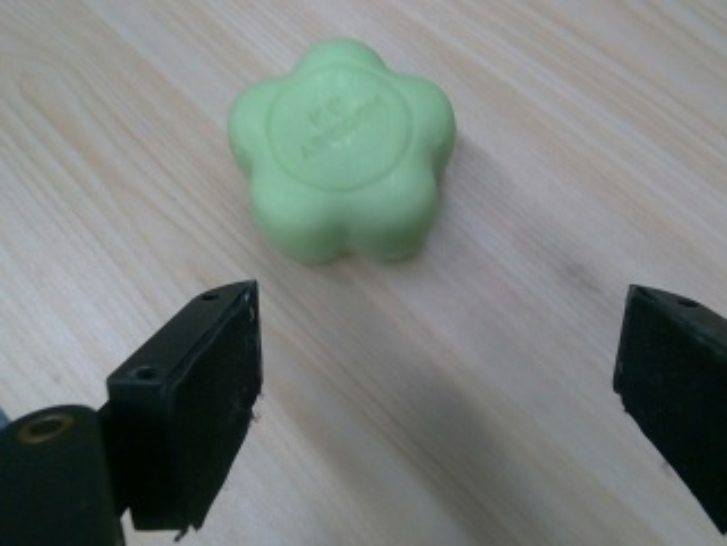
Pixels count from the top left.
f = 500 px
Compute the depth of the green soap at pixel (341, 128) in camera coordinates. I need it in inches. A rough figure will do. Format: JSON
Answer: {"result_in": 5}
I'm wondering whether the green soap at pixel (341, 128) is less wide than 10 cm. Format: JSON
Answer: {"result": true}
